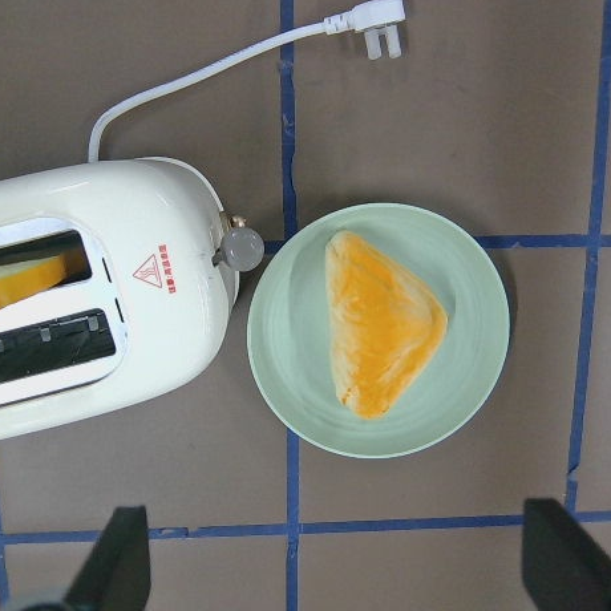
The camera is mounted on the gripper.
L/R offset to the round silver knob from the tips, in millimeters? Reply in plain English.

To line the gripper up with the round silver knob, it needs to move 35 millimeters to the left.

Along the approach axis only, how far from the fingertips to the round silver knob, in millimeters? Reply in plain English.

The remaining forward travel before the fingers are even with the round silver knob is 176 millimeters.

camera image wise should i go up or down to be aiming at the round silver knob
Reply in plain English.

In the wrist camera frame, the gripper points at the round silver knob by going up.

